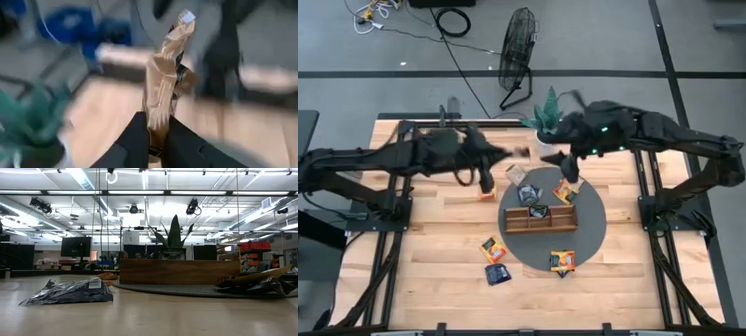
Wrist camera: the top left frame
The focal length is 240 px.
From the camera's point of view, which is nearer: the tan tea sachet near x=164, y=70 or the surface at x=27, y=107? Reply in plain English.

Of the tan tea sachet near x=164, y=70 and the surface at x=27, y=107, the shallower in depth is the tan tea sachet near x=164, y=70.

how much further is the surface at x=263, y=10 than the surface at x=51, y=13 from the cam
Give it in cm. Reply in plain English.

With the surface at x=51, y=13 set to zero depth, the surface at x=263, y=10 sits at 80cm.

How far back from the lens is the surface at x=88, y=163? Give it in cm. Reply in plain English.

The distance between the lens and the surface at x=88, y=163 is 49cm.

